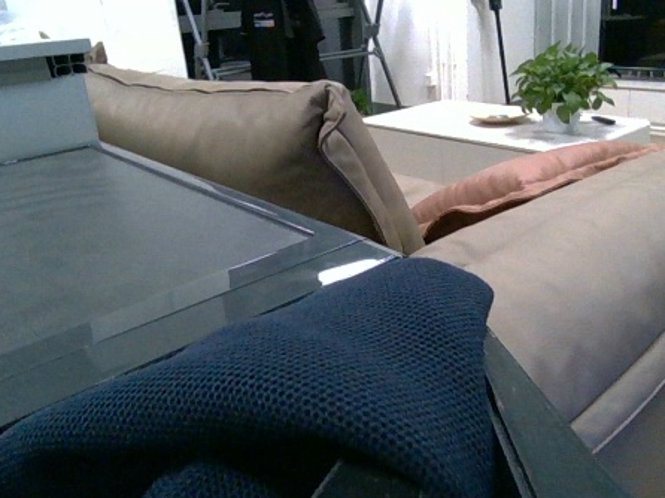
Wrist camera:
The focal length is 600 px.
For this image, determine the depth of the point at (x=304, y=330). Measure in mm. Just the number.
80

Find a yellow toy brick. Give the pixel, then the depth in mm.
no yellow toy brick visible

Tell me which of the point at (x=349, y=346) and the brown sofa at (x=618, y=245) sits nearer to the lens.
point at (x=349, y=346)

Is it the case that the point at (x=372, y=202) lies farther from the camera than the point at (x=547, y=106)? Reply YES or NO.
NO

